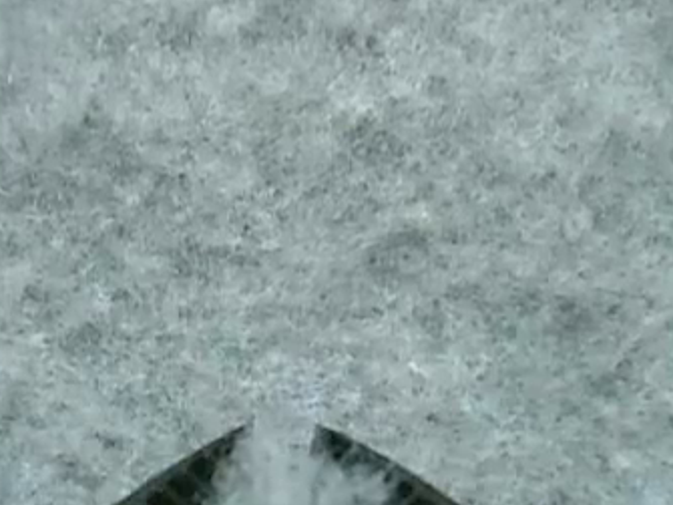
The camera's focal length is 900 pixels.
- does the surface at <205, 127> sit further than 4 inches away from the lens
(Y/N)
- Y
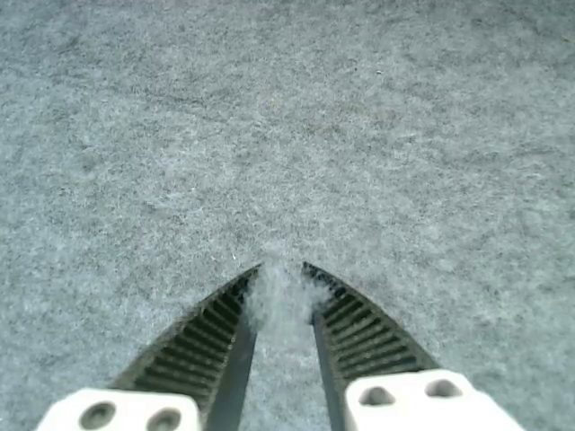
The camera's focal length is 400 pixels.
- does the surface at <34, 150> sit further than 3 inches away from the lens
(Y/N)
- Y
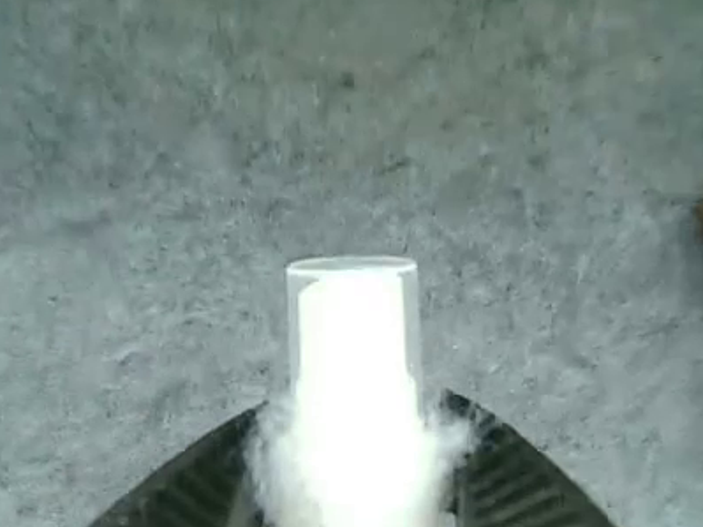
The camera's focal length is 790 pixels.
- does the surface at <67, 293> sit further than 6 inches away from the lens
(Y/N)
- Y
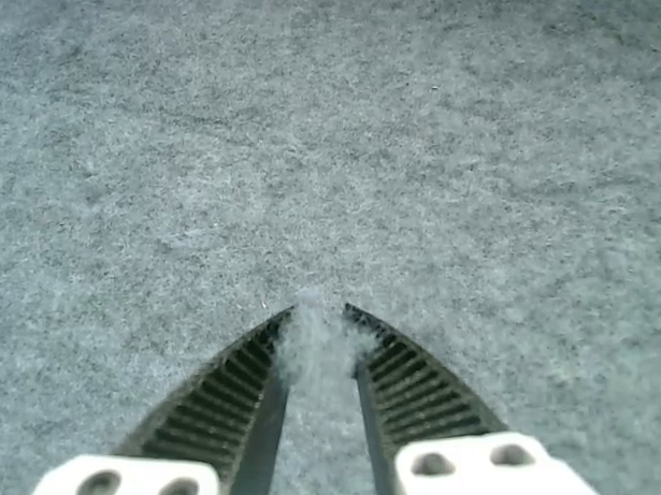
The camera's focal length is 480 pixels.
- does the surface at <88, 13> sit further than 20 inches away from the lens
(Y/N)
- N
